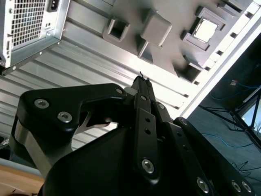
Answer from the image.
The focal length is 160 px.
Is the cpu near (205, 30) more in the foreground than the spot at (67, 82)? -> yes
Is the spot at (10, 35) more distant from the camera than 40 cm? -> no
the spot at (248, 155) further than 410 cm from cam -> no
distance from camera to the spot at (52, 29), in centimetres? Round it. -> 30
